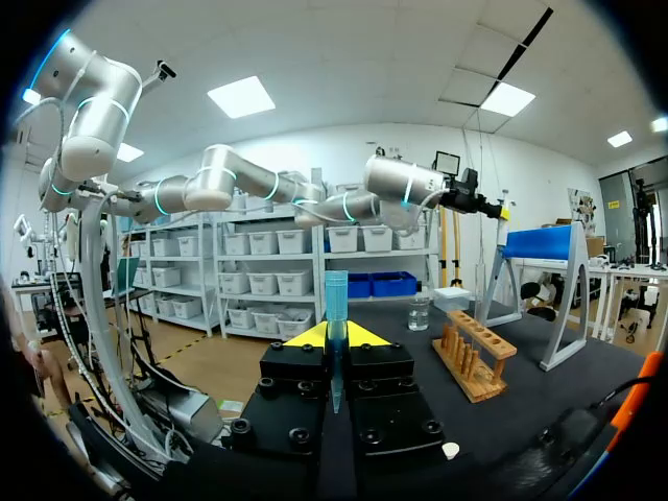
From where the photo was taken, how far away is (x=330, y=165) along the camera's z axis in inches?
103.92

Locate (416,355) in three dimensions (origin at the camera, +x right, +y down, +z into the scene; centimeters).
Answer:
(17.6, 25.1, 42.7)

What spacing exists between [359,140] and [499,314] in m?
2.599

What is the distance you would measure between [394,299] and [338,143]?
78.61 inches

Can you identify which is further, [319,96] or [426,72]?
[319,96]

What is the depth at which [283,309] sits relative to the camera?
235.9 centimetres

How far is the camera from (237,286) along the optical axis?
6.985 ft

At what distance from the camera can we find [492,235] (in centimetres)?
240.7

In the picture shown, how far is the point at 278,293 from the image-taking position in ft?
7.142

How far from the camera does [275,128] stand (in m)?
2.621

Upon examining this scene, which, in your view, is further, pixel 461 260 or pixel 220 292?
pixel 461 260

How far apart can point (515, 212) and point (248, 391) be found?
3.713 m

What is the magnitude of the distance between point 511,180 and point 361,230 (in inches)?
98.97

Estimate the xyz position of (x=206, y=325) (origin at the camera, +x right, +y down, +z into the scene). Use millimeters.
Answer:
(-1577, 975, 2156)

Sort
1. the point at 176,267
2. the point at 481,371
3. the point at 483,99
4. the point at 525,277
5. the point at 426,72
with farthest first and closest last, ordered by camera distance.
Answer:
the point at 176,267
the point at 525,277
the point at 483,99
the point at 426,72
the point at 481,371

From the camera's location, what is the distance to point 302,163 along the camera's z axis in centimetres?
267.6

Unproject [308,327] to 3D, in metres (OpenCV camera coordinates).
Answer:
(-0.290, 0.813, 2.019)

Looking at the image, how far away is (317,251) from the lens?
6.787 feet

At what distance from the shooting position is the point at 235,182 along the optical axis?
586mm

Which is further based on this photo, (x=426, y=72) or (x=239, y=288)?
(x=239, y=288)

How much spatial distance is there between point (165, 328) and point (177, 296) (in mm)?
545

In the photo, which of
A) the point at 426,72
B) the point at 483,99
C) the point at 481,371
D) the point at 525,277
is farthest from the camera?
the point at 525,277

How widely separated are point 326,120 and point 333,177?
2.582 feet
